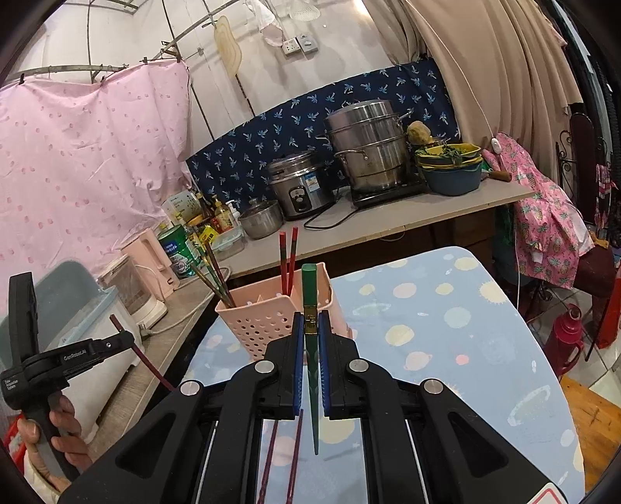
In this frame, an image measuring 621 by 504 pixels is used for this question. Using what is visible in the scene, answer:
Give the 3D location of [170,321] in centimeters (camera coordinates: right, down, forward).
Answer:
(-39.3, 17.1, 56.8)

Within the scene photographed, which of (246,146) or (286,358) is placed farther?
(246,146)

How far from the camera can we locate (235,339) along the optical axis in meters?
0.511

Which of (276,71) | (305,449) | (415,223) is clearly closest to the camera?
(305,449)

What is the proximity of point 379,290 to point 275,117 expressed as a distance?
977 millimetres

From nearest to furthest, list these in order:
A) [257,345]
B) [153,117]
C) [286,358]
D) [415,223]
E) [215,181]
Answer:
[286,358], [257,345], [415,223], [153,117], [215,181]

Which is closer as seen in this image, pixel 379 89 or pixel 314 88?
pixel 379 89

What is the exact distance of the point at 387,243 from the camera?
76.3 cm

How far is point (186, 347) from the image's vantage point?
53.7cm

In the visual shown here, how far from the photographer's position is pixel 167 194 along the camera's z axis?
1.065 meters

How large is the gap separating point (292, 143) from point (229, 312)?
0.981 meters

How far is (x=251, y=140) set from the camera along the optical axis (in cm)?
108.9

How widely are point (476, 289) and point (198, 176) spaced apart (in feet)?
4.581

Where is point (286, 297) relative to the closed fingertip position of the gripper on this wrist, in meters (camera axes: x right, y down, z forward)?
(-0.036, 0.013, 0.192)

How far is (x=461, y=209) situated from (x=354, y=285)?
1.276 ft

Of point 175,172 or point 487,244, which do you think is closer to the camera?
point 487,244

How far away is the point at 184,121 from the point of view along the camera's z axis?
1.064 m

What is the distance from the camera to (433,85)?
2.572 ft

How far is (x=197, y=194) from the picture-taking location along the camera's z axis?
1098mm

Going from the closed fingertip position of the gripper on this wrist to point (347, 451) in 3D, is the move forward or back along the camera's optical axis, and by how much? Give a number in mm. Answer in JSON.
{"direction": "forward", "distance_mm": 96}

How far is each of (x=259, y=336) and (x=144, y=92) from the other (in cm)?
129.3

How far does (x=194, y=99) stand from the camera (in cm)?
106.3

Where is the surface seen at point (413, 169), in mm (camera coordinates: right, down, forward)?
(402, -359, 843)

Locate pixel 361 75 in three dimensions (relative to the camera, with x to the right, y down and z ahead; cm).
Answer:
(23.1, -86.7, 86.2)

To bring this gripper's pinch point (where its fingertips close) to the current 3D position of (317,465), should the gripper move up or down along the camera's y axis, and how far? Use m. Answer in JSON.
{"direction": "down", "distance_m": 0.219}

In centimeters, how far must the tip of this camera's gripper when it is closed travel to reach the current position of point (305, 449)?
24.1

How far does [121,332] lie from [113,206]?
2.608 feet
